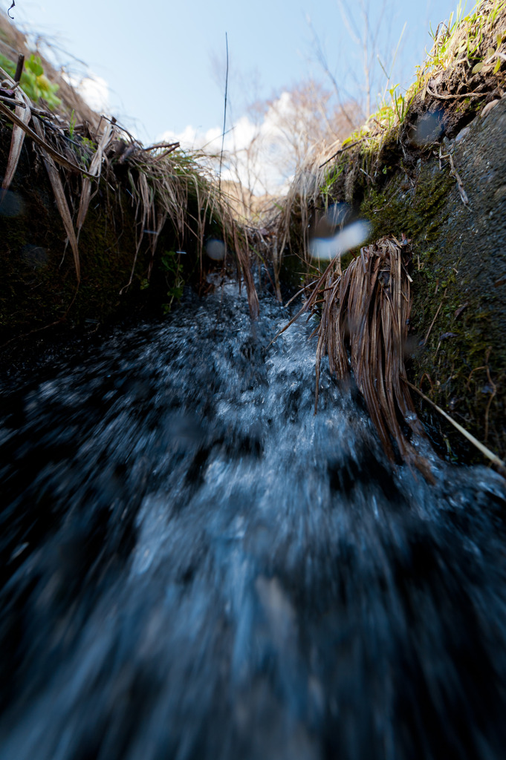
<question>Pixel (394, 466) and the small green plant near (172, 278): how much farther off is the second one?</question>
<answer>42.1 centimetres</answer>
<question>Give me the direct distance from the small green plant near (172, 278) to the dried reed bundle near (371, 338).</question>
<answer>55.1 centimetres</answer>
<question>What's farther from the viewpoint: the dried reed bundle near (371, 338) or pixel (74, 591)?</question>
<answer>The dried reed bundle near (371, 338)</answer>
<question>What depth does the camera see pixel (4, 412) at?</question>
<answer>56.8 centimetres</answer>
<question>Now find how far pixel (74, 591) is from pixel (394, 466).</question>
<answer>41.0 centimetres</answer>
